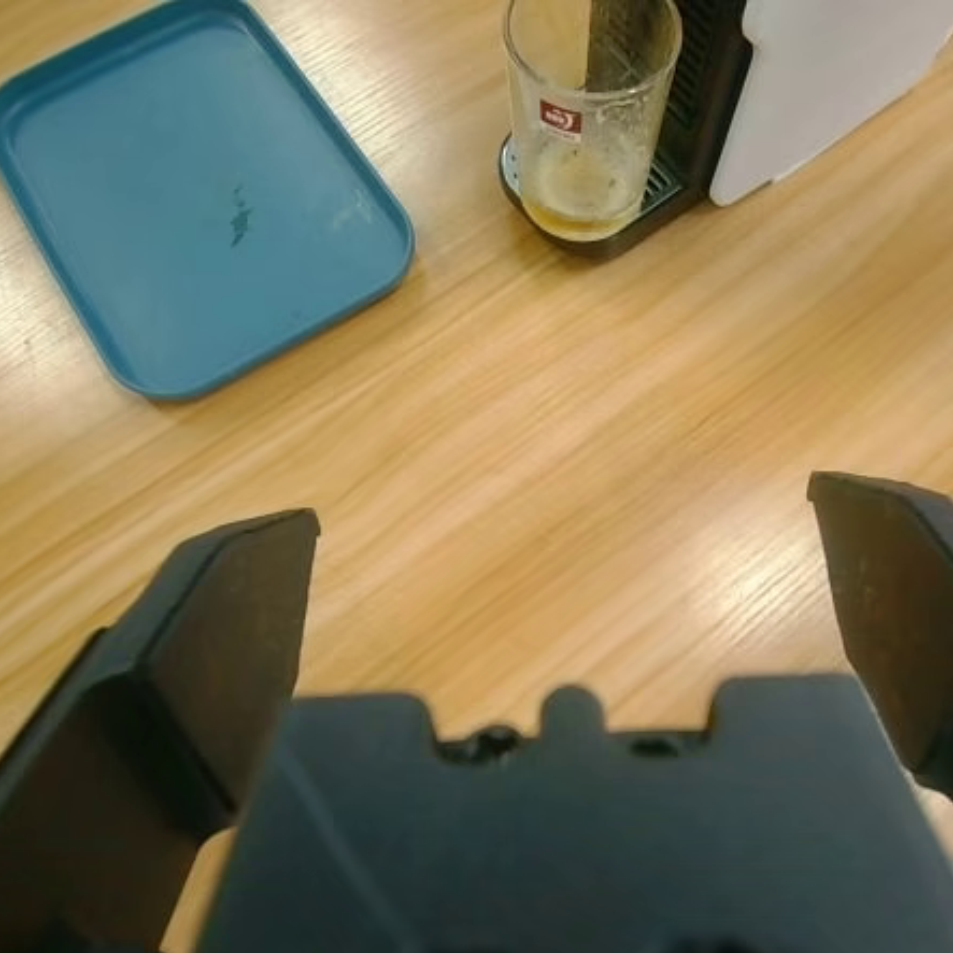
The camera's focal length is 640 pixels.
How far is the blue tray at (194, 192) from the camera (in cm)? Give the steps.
True size ≈ 17.3 cm
Opposite edges: (51, 268), (332, 113)
Apparent size = √((332 - 51)² + (268 - 113)²) = 321 px
Depth = focal length × true size / apparent size = 640 × 17.3 / 321 = 34.5 cm
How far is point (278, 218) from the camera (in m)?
0.349
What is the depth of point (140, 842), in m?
0.076
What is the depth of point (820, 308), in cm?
35.5
